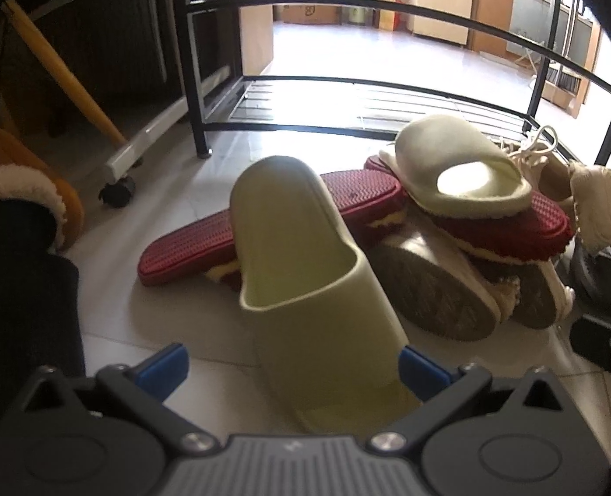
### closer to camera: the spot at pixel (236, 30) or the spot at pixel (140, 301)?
spot at pixel (140, 301)

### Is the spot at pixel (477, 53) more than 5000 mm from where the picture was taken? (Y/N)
N

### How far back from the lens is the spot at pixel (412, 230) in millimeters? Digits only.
281

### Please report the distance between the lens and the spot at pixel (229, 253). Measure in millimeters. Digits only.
288

